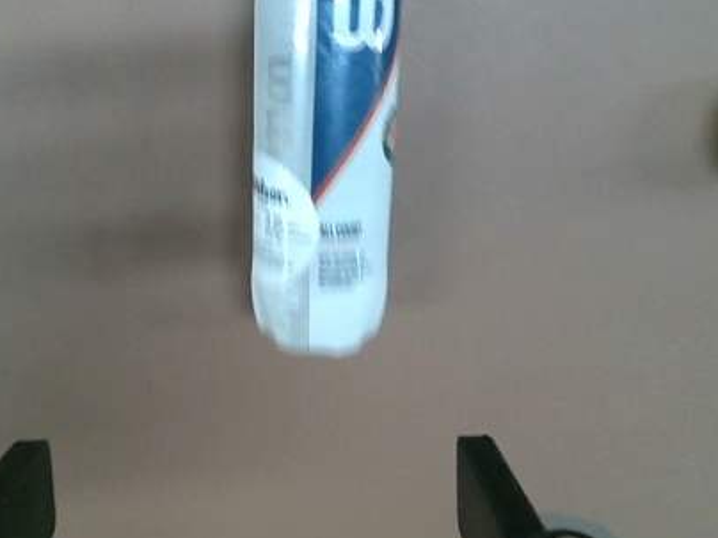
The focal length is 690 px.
Prompt: Shift needed to aim at the can at (326, 4), excluding any forward motion? A rough figure will do.
Response: 1 in to the right / 5 in up

Prompt: If the hand keeps moving straight where it points, how far until the fingertips are level with the can at (326, 4)? A rough figure will do.
Response: 6 in

